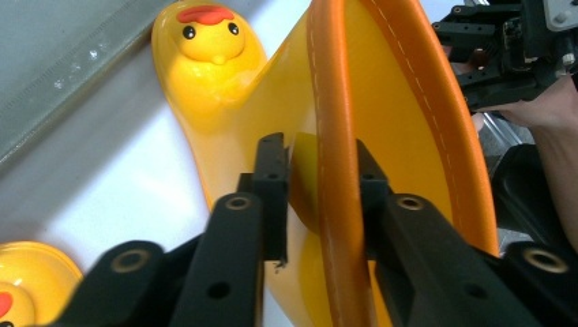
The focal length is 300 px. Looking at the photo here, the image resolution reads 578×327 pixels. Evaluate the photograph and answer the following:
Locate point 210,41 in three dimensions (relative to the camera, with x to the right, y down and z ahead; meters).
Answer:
(-0.051, -0.079, 0.192)

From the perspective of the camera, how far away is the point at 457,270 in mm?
55

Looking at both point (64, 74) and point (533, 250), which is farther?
point (64, 74)

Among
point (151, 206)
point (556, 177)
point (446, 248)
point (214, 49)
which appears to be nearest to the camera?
point (446, 248)

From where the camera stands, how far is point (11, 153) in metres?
0.192

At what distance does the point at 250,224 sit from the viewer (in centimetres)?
6.8

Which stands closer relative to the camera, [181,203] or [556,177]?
[181,203]

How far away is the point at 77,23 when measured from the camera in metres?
0.205

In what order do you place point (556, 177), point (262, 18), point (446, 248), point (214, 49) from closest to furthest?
point (446, 248) < point (214, 49) < point (262, 18) < point (556, 177)

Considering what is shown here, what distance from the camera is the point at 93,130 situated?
8.23 inches

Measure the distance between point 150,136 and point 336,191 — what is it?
0.189m

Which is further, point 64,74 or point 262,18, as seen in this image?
point 262,18

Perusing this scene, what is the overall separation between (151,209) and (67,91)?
98 mm

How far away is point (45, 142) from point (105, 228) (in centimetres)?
7.0

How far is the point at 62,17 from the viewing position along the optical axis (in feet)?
0.665

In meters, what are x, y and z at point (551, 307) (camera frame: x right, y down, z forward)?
(0.045, 0.025, 0.051)

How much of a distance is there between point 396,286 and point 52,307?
202 mm

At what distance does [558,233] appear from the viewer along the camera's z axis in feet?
1.284

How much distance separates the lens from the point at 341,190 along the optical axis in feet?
0.246

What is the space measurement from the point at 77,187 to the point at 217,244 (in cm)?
19.5

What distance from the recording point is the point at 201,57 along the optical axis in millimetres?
193

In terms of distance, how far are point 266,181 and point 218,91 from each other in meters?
0.135

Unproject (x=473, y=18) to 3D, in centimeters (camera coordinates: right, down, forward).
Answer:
(16.1, -12.7, 25.6)
